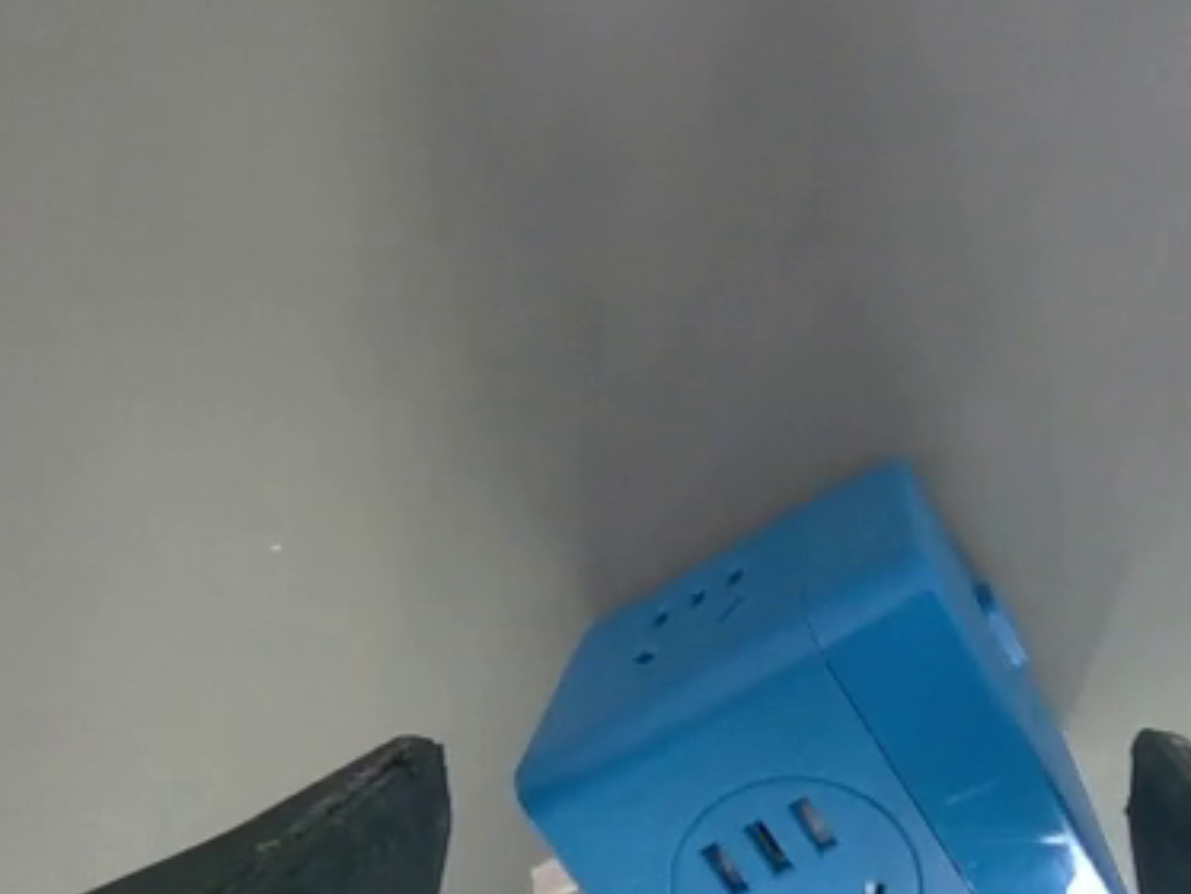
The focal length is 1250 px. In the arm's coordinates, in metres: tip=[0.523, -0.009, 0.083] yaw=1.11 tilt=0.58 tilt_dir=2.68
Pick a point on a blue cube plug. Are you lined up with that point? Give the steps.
Blue cube plug: pixel (799, 771)
Spot straight below the gripper: (784, 766)
Error right in the picture ≈ 0.002 m
Error up in the picture ≈ 0.000 m
Picture right, in the arm's axes = (cos(yaw), sin(yaw)) = (cos(1.11), sin(1.11)) = (0.445, 0.896)
Picture up, in the arm's axes = (-sin(yaw), cos(yaw)) = (-0.896, 0.445)
Move = error right × picture right + error up × picture up = 0.002 × (0.445, 0.896) + 0.000 × (-0.896, 0.445) = (0.001, 0.002) m
Goal = tip + move = (0.523, -0.009) + (0.001, 0.002) = (0.524, -0.007) m
Length of the move = √(0.001² + 0.002²) = 0.002 m
Lined up (within 0.02 m)? 0.002 < 0.02, so yes
